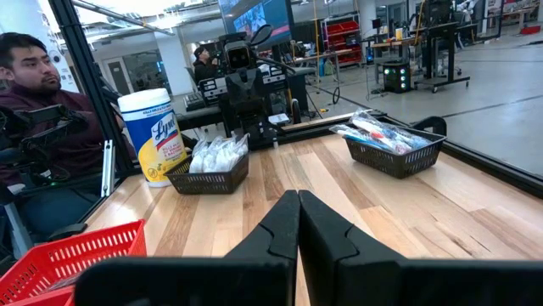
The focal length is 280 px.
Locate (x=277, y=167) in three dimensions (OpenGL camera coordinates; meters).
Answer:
(0.011, -0.030, -0.624)

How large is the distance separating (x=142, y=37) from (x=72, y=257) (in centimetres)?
494.2

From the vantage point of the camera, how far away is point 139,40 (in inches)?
176.44

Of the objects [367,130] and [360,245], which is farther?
[367,130]

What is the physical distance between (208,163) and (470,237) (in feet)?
1.419

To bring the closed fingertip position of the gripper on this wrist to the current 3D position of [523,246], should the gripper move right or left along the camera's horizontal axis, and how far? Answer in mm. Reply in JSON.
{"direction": "right", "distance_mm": 266}

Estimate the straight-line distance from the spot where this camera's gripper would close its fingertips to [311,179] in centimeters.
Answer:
43.8

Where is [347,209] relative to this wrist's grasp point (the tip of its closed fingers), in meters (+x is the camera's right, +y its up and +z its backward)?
(0.106, -0.066, -0.316)

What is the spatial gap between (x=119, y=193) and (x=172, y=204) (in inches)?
7.72

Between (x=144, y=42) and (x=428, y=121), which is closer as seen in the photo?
(x=428, y=121)

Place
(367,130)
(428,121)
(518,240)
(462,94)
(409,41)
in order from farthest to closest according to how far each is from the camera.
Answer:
(409,41), (462,94), (428,121), (367,130), (518,240)

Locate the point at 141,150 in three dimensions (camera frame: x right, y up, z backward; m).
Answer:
(-0.290, 0.010, -0.607)

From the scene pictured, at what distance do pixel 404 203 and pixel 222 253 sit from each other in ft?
0.909

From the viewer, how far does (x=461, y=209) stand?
37.7cm

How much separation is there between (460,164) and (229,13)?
129.4 centimetres

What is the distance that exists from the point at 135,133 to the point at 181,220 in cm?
23.9

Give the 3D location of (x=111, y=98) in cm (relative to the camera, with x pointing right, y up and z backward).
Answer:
(-40.3, 14.1, -68.7)

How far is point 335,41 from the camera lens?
4994mm

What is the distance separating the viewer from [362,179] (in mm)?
505

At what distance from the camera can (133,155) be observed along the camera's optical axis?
77.9cm

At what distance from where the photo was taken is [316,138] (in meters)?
0.758

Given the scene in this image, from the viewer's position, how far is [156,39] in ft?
14.855

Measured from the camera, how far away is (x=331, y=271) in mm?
63

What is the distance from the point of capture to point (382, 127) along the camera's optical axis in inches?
22.22

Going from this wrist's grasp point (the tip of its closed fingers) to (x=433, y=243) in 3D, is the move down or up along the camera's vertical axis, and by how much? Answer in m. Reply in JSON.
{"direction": "down", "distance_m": 0.088}

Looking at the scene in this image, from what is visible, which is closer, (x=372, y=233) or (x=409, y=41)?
(x=372, y=233)

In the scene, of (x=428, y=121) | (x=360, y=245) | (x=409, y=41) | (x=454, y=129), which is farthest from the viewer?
(x=409, y=41)
